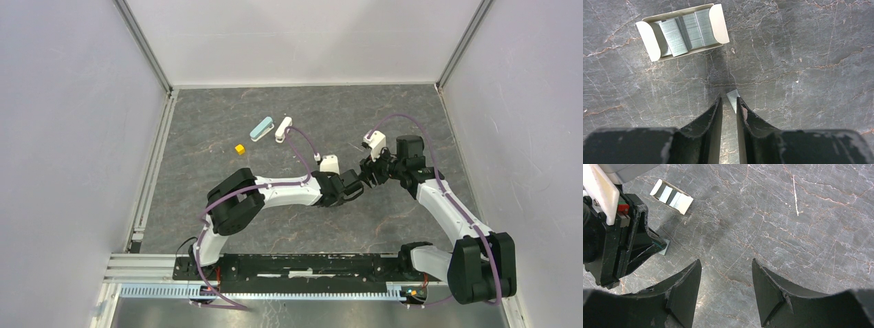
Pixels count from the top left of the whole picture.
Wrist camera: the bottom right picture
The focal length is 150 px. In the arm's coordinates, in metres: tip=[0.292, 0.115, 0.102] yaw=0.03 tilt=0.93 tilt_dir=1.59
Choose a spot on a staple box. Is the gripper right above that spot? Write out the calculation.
Staple box: pixel (671, 196)
Going straight down, the gripper lands at: (726, 259)
Offset right in the picture ≈ -0.086 m
Offset up in the picture ≈ 0.101 m
Picture right, in the arm's axes = (cos(yaw), sin(yaw)) = (cos(0.03), sin(0.03)) = (1.000, 0.030)
Picture up, in the arm's axes = (-sin(yaw), cos(yaw)) = (-0.030, 1.000)
Move = offset right × picture right + offset up × picture up = -0.086 × (1.000, 0.030) + 0.101 × (-0.030, 1.000) = (-0.089, 0.098) m
New position = tip + move = (0.292, 0.115) + (-0.089, 0.098) = (0.203, 0.213) m
Length of the move = √((-0.089)² + 0.098²) = 0.132 m
Lined up (within 0.02 m)? 0.132 ≥ 0.02, so no
